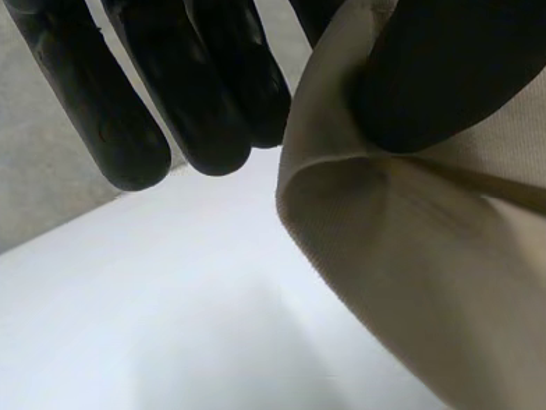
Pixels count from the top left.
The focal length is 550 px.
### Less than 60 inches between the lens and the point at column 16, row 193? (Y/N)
Y

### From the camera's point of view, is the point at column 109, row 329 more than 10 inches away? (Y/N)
Y

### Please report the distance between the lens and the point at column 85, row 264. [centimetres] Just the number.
50.9

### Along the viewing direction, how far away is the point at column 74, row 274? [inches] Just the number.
19.7

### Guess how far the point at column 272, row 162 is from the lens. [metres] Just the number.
0.561

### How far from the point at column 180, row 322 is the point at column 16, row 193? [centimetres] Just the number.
34.5

